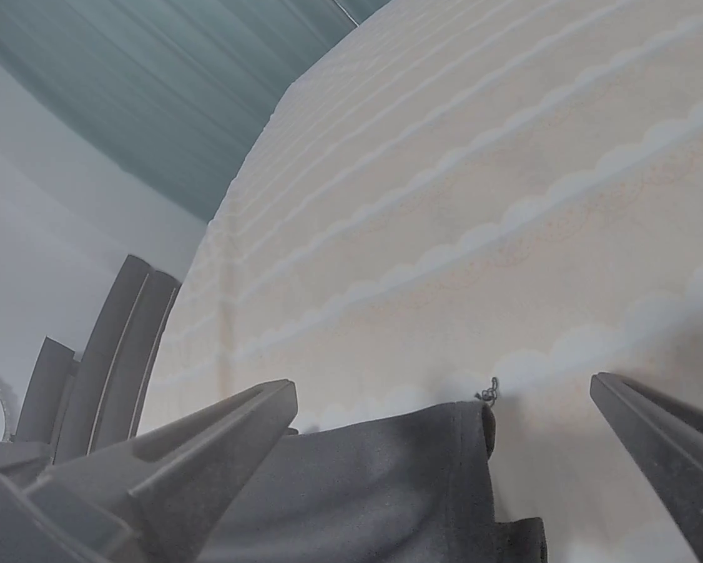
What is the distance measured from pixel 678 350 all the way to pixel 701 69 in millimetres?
159

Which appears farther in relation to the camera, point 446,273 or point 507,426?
point 446,273

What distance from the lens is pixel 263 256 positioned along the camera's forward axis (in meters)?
0.39

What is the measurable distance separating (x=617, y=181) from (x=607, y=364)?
86 mm

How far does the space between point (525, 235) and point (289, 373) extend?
187 mm

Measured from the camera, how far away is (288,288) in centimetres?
29.9

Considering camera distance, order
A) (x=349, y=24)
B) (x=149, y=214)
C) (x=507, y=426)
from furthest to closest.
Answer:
1. (x=149, y=214)
2. (x=349, y=24)
3. (x=507, y=426)

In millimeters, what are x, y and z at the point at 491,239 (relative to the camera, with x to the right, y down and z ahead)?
(72, -21, 157)

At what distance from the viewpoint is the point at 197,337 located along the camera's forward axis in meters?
0.45

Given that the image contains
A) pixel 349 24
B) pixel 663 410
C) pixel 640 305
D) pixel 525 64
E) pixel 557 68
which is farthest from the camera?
pixel 349 24

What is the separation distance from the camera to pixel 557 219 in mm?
131

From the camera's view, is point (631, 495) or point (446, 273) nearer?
point (631, 495)

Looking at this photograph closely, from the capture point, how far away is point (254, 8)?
113.4 centimetres

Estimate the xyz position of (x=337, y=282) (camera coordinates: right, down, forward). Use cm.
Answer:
(-1.0, 0.1, 24.5)

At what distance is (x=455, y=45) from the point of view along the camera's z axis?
0.29 m

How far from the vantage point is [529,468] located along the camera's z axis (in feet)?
0.33

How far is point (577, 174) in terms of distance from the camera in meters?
0.13

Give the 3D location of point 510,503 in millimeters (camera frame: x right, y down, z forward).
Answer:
(53, 86, 101)

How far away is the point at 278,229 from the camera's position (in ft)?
1.27

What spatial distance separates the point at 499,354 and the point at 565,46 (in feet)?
0.76

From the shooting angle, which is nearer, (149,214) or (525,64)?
(525,64)

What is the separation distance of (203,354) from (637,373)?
0.43m

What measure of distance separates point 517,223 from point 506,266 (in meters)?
0.03
